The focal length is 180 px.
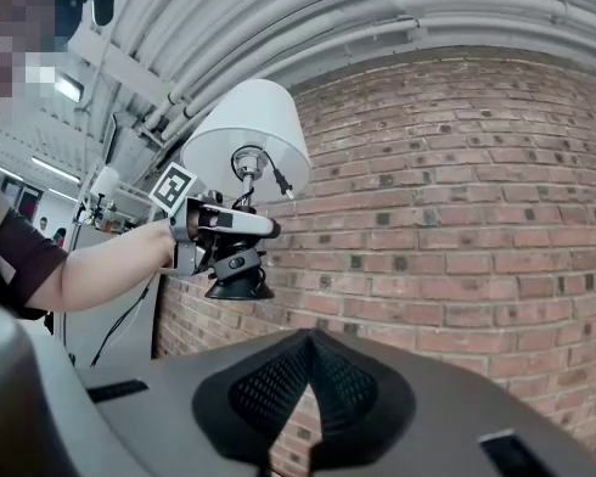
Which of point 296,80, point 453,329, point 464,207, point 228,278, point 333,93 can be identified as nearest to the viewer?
point 228,278

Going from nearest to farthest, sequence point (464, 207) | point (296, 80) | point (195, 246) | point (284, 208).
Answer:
point (195, 246)
point (464, 207)
point (284, 208)
point (296, 80)

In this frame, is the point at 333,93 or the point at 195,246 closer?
the point at 195,246

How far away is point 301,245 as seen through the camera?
582 millimetres

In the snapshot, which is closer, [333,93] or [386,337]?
[386,337]

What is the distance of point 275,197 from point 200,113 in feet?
4.31

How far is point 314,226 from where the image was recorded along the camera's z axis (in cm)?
57.5

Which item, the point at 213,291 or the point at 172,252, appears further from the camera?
the point at 172,252

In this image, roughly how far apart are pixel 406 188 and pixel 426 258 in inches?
7.98

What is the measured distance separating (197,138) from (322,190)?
0.43 metres

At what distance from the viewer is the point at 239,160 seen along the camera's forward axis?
0.984 ft

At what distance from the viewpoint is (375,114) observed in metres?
0.57

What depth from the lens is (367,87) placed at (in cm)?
63.8

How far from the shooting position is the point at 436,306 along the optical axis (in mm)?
344

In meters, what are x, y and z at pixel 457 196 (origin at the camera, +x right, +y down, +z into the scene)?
(0.410, -0.110, 0.372)

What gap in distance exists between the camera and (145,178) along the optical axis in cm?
217.4

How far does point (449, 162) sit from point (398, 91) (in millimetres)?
396

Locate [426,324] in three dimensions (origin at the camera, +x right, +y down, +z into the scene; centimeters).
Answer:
(29.3, 19.9, 34.4)

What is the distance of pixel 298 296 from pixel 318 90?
0.98 m

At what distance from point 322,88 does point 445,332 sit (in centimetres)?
112.1

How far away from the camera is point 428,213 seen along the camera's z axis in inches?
15.96

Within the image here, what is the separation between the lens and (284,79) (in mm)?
938

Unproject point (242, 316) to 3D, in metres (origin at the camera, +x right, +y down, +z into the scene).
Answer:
(-0.204, 0.285, 0.630)
